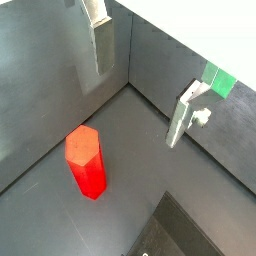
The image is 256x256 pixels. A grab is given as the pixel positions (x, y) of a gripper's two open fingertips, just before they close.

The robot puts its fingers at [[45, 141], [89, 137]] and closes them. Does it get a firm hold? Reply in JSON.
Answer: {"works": false, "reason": "finger_hits_object"}

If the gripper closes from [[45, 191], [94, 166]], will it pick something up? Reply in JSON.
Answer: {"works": false, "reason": "finger_hits_object"}

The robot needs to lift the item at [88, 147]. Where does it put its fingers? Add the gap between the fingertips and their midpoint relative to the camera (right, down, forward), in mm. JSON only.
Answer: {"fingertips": [[63, 171], [108, 147]], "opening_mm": 71, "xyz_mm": [-58, 34, 237]}

